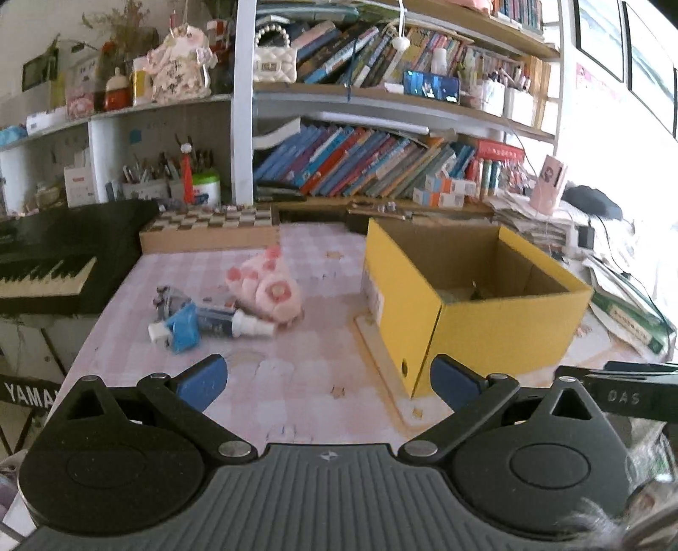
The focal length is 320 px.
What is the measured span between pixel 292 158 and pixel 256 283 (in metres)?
0.483

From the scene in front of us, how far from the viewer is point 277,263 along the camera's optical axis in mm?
399

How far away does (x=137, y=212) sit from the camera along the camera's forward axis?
0.608 m

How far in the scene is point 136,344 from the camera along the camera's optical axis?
34.1 cm

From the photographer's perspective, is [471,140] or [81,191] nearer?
[81,191]

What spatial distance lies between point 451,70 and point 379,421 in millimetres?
865

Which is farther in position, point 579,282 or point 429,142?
point 429,142

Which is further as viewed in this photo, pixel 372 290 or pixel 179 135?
pixel 179 135

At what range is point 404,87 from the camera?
66.5cm

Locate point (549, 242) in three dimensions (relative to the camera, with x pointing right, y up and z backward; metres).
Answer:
(0.582, 0.104, -0.679)

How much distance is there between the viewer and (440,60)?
2.109ft

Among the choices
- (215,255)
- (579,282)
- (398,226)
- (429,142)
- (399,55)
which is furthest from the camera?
(429,142)

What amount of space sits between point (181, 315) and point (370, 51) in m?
0.749

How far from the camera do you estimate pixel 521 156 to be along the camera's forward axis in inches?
33.83

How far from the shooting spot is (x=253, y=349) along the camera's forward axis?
0.358 m

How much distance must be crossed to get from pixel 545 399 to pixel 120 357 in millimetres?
404

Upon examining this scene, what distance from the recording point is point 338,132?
736mm

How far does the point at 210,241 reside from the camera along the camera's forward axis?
22.63 inches

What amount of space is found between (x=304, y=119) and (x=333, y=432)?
2.316ft

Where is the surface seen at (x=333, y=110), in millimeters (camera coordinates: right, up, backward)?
(18, 473, -786)

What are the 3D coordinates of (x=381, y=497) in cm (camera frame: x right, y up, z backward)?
(1.0, -3.8, -4.6)

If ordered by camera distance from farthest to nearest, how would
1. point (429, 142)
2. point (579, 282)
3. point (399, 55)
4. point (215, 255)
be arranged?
point (429, 142) → point (399, 55) → point (215, 255) → point (579, 282)

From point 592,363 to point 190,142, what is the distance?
1.051 metres
